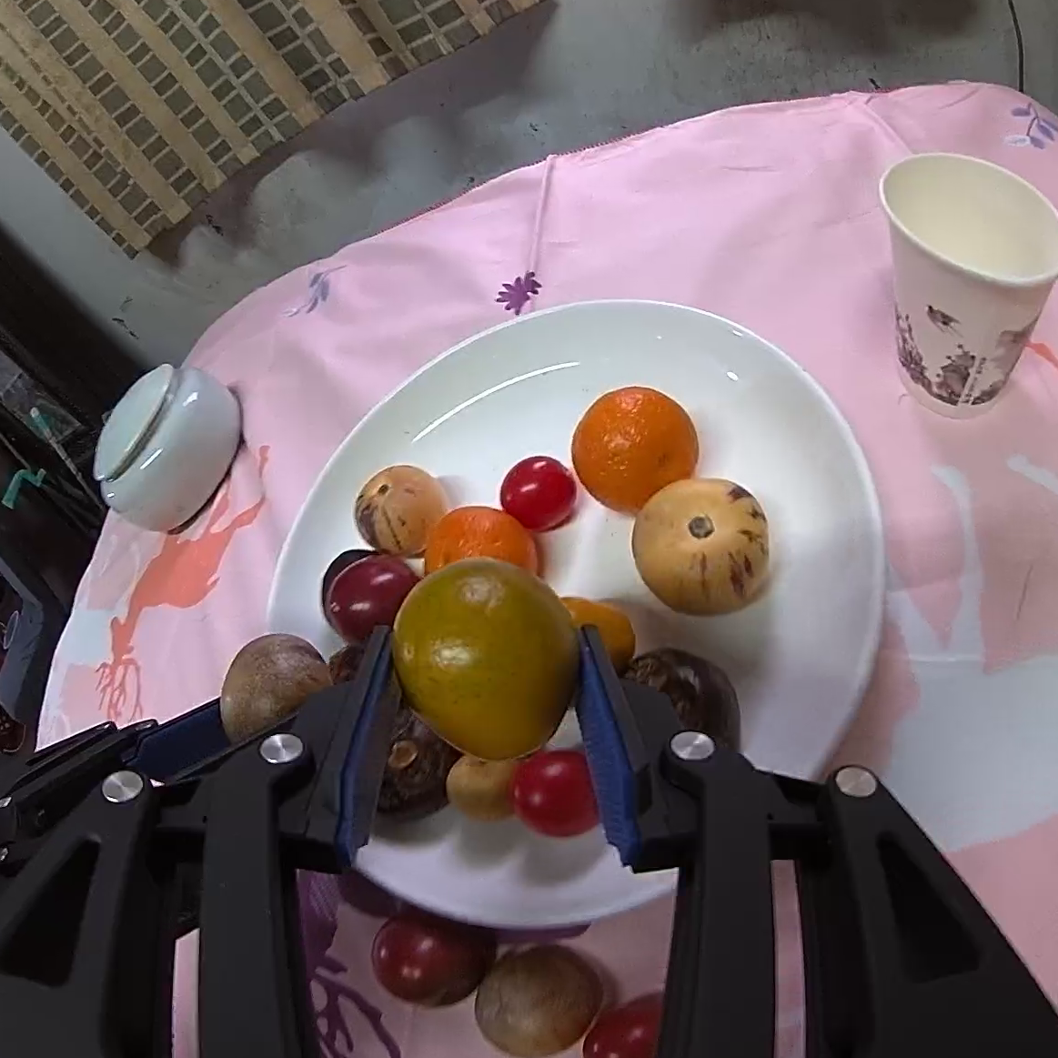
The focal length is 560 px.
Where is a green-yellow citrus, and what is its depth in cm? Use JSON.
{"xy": [484, 658], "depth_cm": 10.0}
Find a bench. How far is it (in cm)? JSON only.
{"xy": [952, 635], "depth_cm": 13.4}
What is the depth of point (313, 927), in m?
0.191
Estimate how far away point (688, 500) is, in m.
0.172
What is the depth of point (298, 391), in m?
0.388
